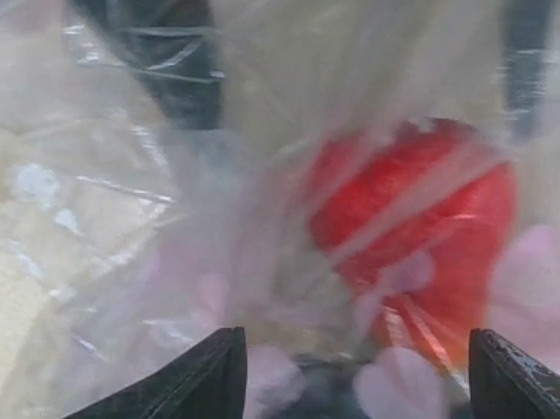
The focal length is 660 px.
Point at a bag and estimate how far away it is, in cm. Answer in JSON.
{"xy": [313, 29], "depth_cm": 23.0}
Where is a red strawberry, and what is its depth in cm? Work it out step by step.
Position in the image: (433, 237)
Opposite edges: (379, 303), (435, 120)
Size in pixels = sqrt((435 - 379)^2 + (303 - 120)^2) = 191 px
Physical size ≈ 5.9 cm
Distance from the camera = focal length * physical size / size in pixels = 660 * 5.9 / 191 = 20.4 cm
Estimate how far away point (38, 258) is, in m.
0.223
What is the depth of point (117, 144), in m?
0.228
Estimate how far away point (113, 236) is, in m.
0.224
